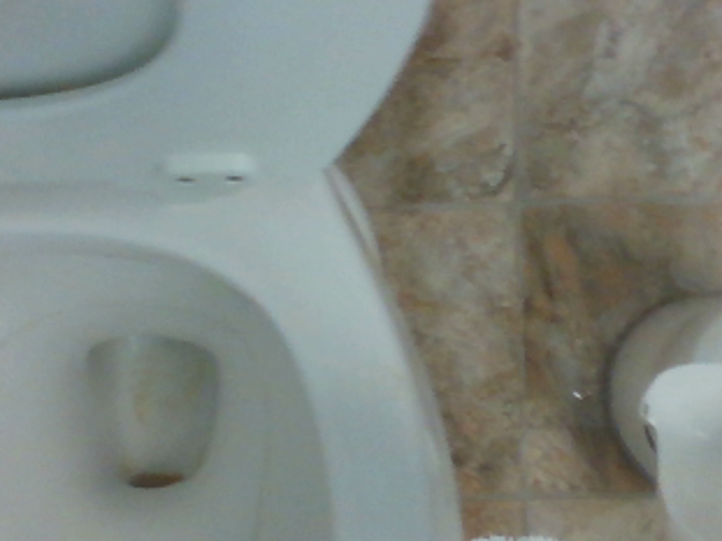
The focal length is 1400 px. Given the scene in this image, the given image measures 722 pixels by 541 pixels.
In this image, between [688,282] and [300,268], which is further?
[688,282]

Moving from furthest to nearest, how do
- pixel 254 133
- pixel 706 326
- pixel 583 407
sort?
pixel 583 407 → pixel 706 326 → pixel 254 133

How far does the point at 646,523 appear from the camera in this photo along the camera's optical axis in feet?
3.017

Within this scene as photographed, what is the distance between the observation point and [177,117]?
19.97 inches

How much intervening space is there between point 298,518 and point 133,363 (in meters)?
0.249

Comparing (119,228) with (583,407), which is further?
(583,407)

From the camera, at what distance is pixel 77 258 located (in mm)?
686

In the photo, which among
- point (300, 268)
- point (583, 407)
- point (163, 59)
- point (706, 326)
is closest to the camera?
point (163, 59)

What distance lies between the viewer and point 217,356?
0.816m

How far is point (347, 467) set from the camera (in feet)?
1.870

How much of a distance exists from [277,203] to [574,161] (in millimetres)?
412

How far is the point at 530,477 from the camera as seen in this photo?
928 millimetres

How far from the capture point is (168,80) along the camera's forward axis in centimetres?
48.0

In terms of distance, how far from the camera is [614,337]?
3.087 ft

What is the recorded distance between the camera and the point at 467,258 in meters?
0.959

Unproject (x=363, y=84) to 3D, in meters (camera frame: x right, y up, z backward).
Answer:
(0.001, 0.064, -0.482)

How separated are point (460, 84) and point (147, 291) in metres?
0.335

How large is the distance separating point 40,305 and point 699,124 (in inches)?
18.43

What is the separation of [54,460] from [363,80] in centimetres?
41.2

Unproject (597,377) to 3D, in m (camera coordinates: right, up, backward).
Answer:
(0.157, -0.071, -0.937)

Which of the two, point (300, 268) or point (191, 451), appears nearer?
point (300, 268)

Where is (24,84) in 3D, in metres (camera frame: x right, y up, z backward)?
(-0.120, 0.066, -0.502)

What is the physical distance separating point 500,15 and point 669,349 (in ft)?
0.947
